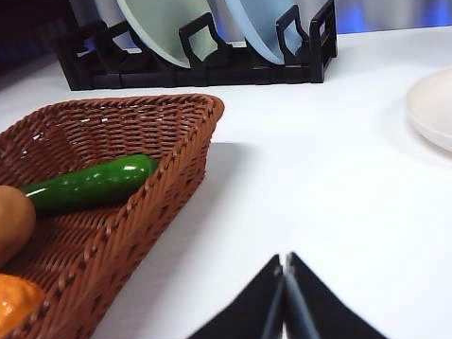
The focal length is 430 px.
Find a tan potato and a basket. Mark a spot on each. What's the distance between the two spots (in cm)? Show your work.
Tan potato: at (6, 221), depth ≈ 27.6 cm
Basket: at (81, 255), depth ≈ 22.0 cm
Gap across the image ≈ 7.7 cm
Depth gap = 27.6 − 22.0 = 5.6 cm
Total distance = √(gap across the image² + depth gap²) = √(7.7² + 5.6²) = 9.5 cm
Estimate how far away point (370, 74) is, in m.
0.569
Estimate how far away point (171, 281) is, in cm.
28.8
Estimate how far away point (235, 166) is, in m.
0.409
